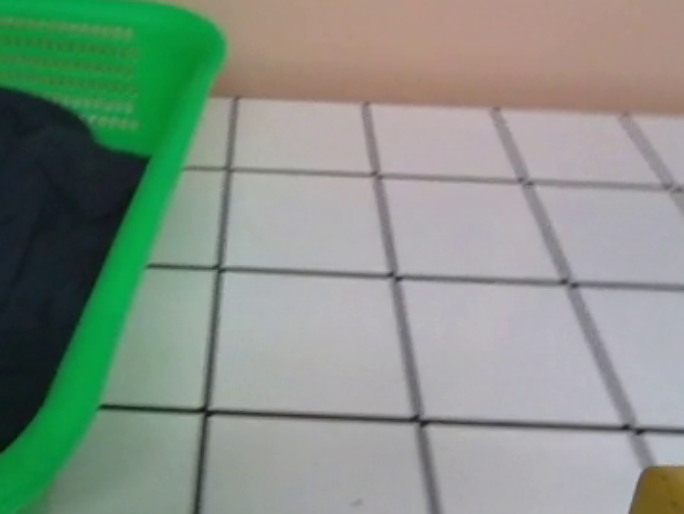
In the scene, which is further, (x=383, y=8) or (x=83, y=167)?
(x=383, y=8)

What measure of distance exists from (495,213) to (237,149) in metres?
0.18

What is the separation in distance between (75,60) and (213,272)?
175 millimetres

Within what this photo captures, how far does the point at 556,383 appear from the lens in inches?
15.28

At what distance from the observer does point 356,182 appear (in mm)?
503

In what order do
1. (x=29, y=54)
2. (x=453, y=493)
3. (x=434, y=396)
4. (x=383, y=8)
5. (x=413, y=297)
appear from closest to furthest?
1. (x=453, y=493)
2. (x=434, y=396)
3. (x=413, y=297)
4. (x=29, y=54)
5. (x=383, y=8)

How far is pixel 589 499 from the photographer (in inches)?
13.37

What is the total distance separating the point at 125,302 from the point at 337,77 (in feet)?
1.19

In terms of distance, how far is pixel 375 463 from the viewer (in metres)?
0.34

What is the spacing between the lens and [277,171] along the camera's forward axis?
1.654 feet

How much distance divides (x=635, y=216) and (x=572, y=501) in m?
0.23

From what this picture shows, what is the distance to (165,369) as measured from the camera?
0.36 m

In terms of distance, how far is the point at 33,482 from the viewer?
0.696 feet

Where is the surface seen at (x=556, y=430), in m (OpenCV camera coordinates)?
(0.098, 0.080, 0.366)

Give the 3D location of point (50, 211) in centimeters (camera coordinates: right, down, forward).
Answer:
(-14.6, -2.3, 36.3)

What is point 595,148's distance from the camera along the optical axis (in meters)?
0.56

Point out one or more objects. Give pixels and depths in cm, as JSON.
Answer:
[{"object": "basket", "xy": [21, 12], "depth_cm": 45.8}]

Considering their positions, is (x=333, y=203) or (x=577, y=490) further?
(x=333, y=203)
